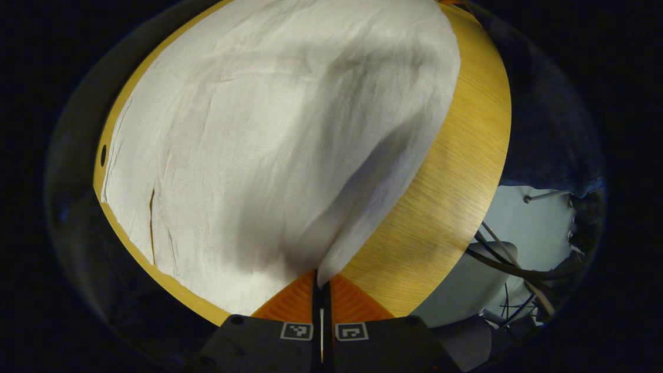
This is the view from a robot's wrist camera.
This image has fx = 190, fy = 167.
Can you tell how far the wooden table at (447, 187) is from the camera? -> 12.7 cm
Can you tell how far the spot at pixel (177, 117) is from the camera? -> 13.7 cm
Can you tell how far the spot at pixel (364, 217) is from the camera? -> 13.3 cm
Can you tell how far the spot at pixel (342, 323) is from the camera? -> 6.1 cm
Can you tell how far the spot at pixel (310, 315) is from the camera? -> 7.5 cm
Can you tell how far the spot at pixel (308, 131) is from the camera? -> 13.2 cm
